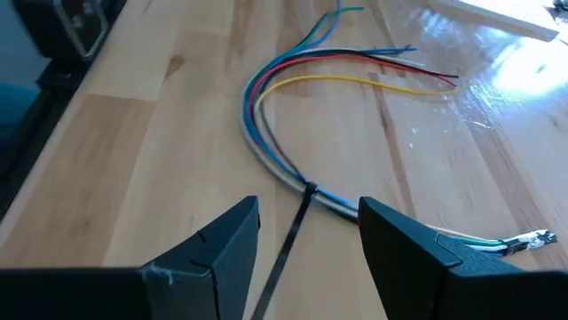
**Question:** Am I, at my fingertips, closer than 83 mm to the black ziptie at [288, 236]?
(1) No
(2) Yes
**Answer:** 2

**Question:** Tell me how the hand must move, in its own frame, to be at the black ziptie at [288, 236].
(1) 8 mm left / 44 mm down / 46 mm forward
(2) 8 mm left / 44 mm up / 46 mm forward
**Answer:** 1

